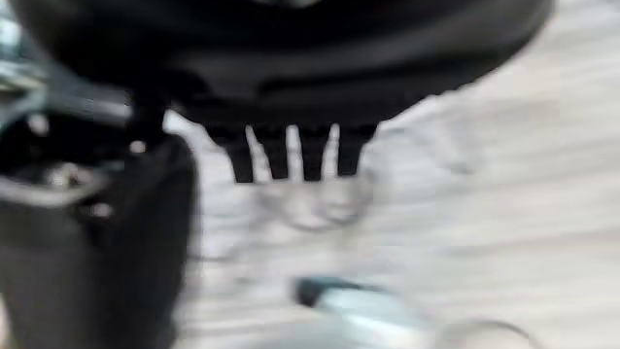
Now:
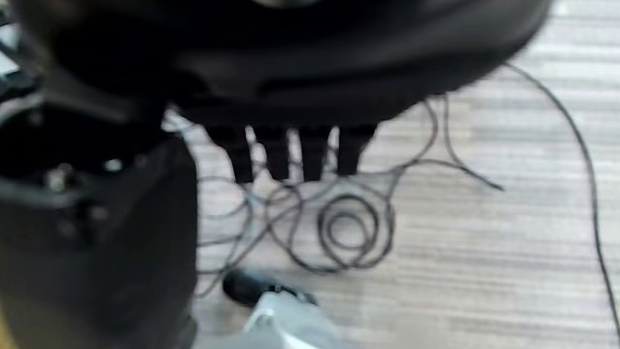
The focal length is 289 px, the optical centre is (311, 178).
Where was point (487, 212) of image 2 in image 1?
[526, 139]
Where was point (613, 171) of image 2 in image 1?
out of view
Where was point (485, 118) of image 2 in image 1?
hidden
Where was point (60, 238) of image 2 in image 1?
on the gripper
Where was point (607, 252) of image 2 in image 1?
out of view
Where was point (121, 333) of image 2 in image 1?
on the gripper
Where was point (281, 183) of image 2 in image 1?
hidden
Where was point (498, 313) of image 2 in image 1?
[561, 241]
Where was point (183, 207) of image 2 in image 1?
on the gripper
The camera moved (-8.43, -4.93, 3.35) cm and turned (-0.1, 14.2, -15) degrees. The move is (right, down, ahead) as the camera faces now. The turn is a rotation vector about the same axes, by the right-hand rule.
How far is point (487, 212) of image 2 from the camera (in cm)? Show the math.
Same point in image 1: (526, 139)
Lens distortion: small
With the camera's turn undone = (526, 139) rotated by (0.1, -14.2, 15) degrees = (433, 185)
Shift in x = 433 − 487 = -54 px
Pixels from centre = 433 − 311 = 122 px
Depth = (focal length × move right − pixels from centre × move ahead) / shift = (289 × (-8.43) − 122 × 3.35) / (-54) = (-2436.27 − 408.7) / (-54) = -2844.97 / (-54) = 52.7 cm
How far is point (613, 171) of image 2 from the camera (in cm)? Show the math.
Same point in image 1: out of view, so can't triangulate
Depth by eye ≈ 52.5 cm
